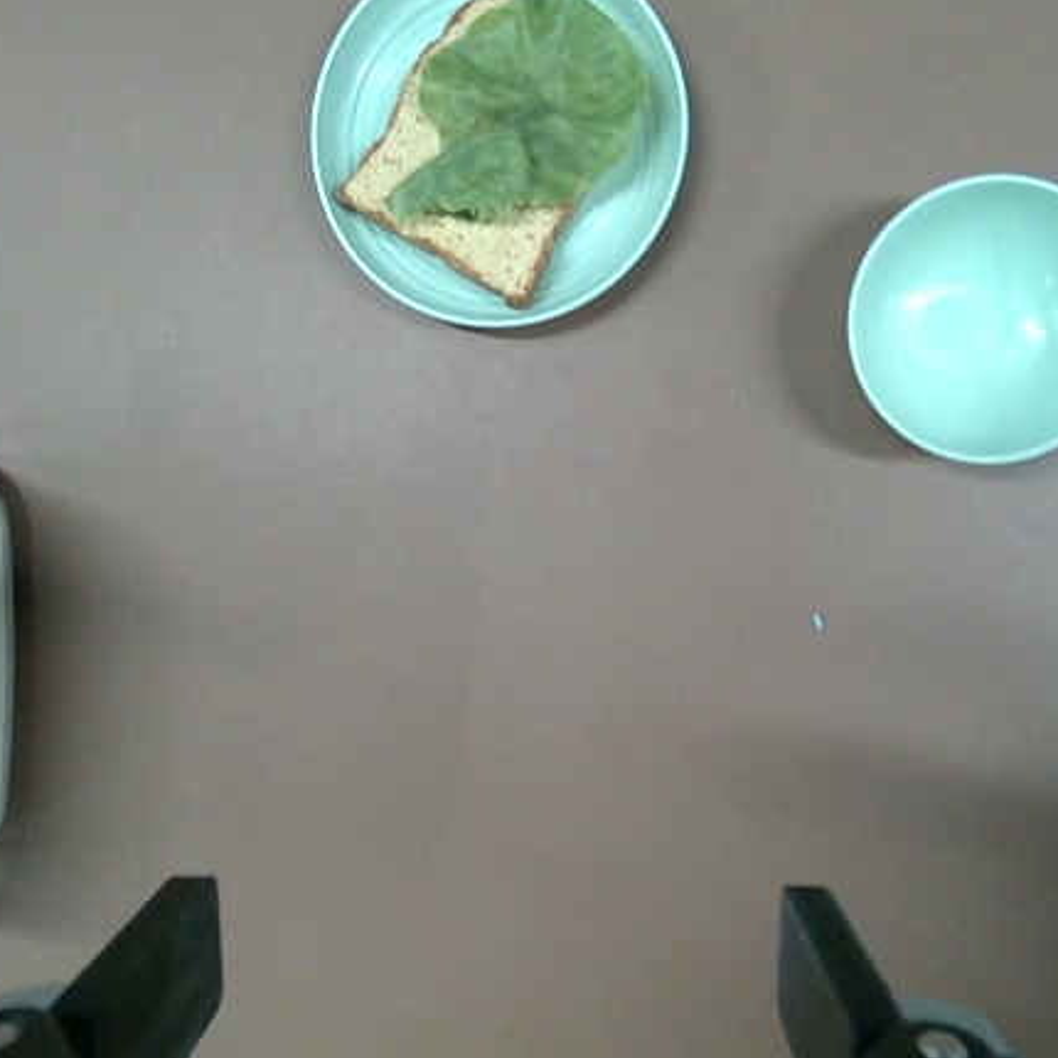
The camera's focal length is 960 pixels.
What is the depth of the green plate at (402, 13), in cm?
50.8
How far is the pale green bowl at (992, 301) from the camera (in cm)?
45.7
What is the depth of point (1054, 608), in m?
0.515
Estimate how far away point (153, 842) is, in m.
0.583
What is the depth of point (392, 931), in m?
0.574
